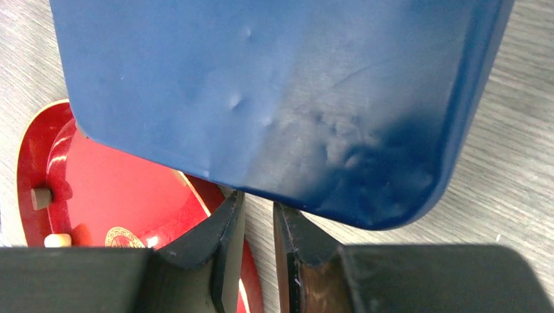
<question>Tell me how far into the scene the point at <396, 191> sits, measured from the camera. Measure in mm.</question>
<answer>99</answer>
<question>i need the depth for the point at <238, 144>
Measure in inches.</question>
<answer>4.7</answer>
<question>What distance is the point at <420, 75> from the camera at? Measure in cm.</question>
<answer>8.8</answer>
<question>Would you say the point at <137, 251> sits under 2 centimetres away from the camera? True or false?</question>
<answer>False</answer>
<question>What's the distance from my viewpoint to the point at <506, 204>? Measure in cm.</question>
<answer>13.4</answer>
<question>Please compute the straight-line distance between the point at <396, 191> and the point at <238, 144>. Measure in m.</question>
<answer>0.059</answer>
